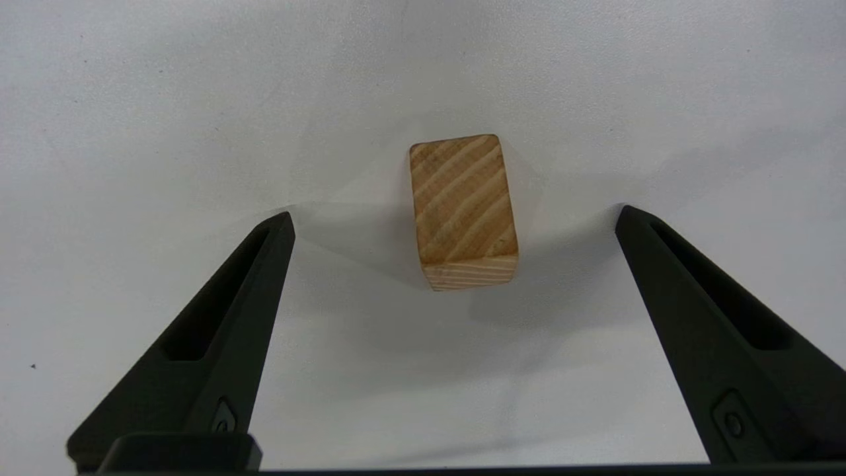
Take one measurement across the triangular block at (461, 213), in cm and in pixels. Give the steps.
Real span ≈ 2.5 cm
Endpoints: (414, 220), (511, 206)
Span in pixels = √((511 - 414)² + (220 - 206)²) = 98 px
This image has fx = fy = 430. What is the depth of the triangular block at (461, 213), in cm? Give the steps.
Distance = focal length · real span / span in pixels = 430 · 2.5 / 98 = 11.0 cm
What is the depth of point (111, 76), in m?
0.111
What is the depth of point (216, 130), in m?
0.117
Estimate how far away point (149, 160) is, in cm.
12.1
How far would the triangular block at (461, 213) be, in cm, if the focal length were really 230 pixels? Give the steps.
Distance = focal length · real span / span in pixels = 230 · 2.5 / 98 = 5.9 cm
